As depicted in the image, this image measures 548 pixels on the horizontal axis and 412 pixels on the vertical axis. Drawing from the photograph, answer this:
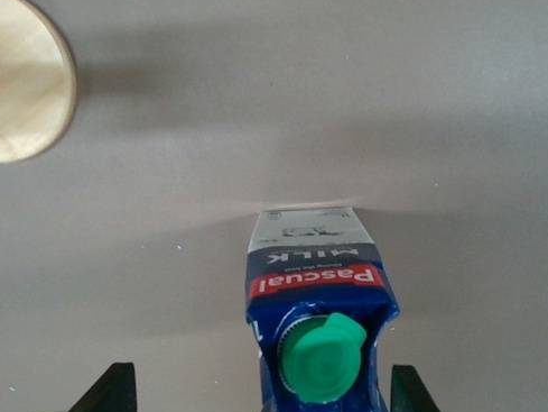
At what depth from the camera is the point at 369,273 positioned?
0.190 m

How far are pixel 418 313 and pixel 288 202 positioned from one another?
149 mm

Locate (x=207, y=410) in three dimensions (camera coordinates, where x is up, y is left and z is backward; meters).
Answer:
(-0.187, 0.061, -0.390)

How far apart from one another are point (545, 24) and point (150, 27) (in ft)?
0.958

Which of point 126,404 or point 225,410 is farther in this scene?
point 225,410

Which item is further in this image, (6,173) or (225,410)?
(225,410)

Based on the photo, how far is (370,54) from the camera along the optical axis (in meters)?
0.327

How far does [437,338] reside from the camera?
37.2 cm

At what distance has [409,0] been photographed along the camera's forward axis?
31.8 centimetres

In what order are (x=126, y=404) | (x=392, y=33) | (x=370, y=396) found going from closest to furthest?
1. (x=126, y=404)
2. (x=370, y=396)
3. (x=392, y=33)

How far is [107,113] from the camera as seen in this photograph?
13.35 inches

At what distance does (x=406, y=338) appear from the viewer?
0.372 m

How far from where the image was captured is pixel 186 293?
1.206ft

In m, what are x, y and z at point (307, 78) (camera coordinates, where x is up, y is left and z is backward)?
(0.096, -0.026, -0.331)

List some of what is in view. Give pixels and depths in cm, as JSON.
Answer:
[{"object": "round green cap", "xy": [319, 359], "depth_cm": 15.9}]

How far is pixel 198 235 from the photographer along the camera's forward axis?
1.172 ft

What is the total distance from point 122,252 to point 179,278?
52mm

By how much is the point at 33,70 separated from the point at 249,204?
18.6 centimetres
